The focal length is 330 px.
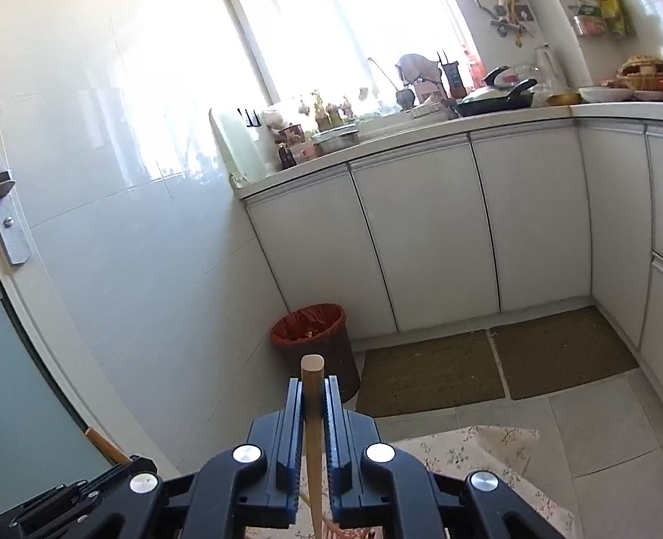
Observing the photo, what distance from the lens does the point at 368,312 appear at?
1253 mm

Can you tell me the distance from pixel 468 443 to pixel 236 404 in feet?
2.13

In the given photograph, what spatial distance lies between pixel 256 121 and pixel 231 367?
1.11 m

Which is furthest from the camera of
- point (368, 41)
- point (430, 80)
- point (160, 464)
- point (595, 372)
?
point (368, 41)

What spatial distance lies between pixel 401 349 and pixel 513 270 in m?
0.54

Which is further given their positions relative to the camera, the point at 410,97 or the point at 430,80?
the point at 410,97

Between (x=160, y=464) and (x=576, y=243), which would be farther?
(x=576, y=243)

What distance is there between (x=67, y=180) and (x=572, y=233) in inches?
57.28

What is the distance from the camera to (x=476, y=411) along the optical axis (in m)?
0.86

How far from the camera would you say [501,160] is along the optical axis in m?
0.93

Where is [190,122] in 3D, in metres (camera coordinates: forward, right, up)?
(0.960, -0.453, 0.499)

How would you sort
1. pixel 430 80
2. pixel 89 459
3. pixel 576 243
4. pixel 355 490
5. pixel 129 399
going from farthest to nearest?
pixel 430 80 → pixel 576 243 → pixel 129 399 → pixel 89 459 → pixel 355 490

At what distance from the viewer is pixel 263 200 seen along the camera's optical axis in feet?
3.81

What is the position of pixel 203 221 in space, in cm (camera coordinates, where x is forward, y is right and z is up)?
(94.0, -37.8, 14.9)

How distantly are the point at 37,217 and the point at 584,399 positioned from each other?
4.603ft

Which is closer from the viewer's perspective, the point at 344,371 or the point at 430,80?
the point at 344,371

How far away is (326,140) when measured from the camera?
4.675 feet

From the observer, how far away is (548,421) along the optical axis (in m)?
0.72

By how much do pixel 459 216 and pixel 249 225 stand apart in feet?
2.40

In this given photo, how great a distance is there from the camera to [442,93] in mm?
1287

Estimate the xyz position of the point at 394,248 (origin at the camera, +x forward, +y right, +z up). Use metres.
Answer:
(1.130, 0.213, 0.075)

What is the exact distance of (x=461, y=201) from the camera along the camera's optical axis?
1.02 meters

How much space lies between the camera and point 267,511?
0.189ft
